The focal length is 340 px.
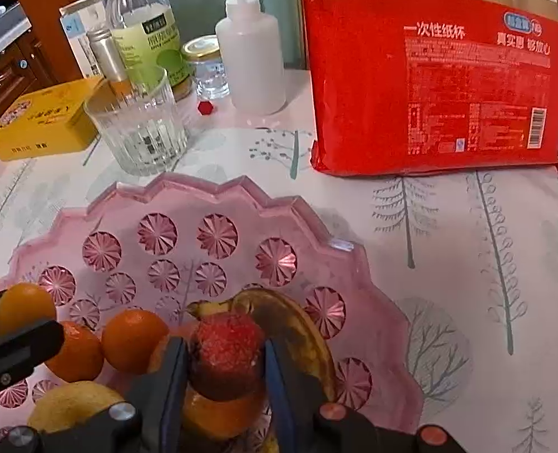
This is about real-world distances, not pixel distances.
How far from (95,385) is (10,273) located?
0.353 ft

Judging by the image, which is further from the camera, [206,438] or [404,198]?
[404,198]

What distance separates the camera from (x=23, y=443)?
4.8cm

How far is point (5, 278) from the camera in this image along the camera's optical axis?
0.590 feet

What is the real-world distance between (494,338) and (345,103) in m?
0.207

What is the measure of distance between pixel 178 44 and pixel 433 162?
0.296 meters

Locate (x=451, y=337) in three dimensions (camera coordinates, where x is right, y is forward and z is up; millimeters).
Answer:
(126, 212, -75)

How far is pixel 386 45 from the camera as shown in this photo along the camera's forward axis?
0.209 metres

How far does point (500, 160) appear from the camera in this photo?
268 millimetres

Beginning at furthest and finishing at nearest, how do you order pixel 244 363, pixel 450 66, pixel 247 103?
pixel 247 103
pixel 450 66
pixel 244 363

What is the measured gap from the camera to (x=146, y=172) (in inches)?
12.39

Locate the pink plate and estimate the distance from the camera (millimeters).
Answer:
[135, 204], 216 millimeters

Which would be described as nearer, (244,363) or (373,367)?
(244,363)

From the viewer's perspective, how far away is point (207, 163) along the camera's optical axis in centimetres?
31.9

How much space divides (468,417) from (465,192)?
0.194 meters

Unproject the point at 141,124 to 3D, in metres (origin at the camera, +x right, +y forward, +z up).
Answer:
(-0.119, 0.276, 0.094)

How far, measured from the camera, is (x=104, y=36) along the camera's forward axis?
324 mm

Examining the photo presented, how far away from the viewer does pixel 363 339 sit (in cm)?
16.3
